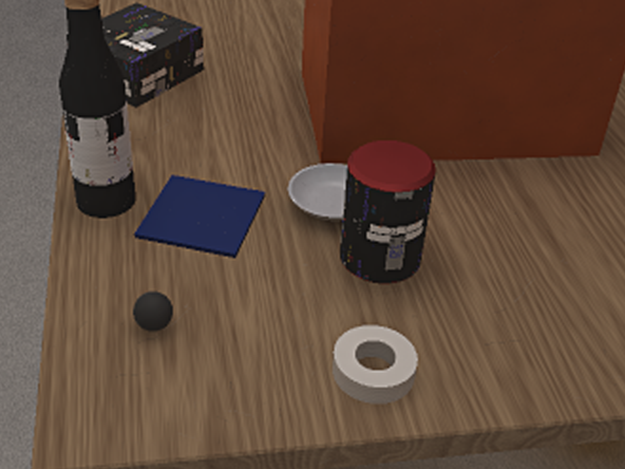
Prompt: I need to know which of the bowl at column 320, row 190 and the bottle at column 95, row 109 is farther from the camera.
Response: bowl

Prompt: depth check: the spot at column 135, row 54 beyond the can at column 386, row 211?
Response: Yes.

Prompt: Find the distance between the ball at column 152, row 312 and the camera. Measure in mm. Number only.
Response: 704

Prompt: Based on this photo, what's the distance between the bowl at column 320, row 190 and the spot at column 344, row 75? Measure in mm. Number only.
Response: 119

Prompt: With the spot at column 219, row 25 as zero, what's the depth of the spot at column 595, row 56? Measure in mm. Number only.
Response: -292

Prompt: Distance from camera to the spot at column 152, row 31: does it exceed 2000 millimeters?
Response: No.

